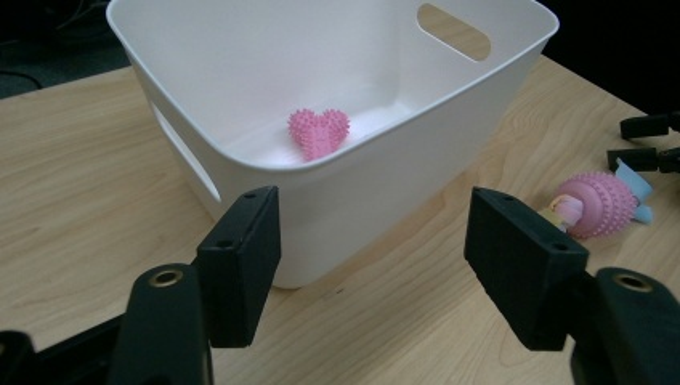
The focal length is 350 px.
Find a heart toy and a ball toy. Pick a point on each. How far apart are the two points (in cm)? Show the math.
Heart toy: at (318, 132), depth ≈ 31.4 cm
Ball toy: at (599, 202), depth ≈ 27.4 cm
Gap in the image plane ≈ 23.4 cm
Depth gap = 31.4 - 27.4 = 4.0 cm
Straight-line distance = sqrt(gap in the image plane^2 + depth gap^2) = sqrt(23.4^2 + 4.0^2) = 23.7 cm
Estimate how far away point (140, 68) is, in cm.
17.0
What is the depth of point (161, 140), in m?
0.332
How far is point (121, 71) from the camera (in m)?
0.389
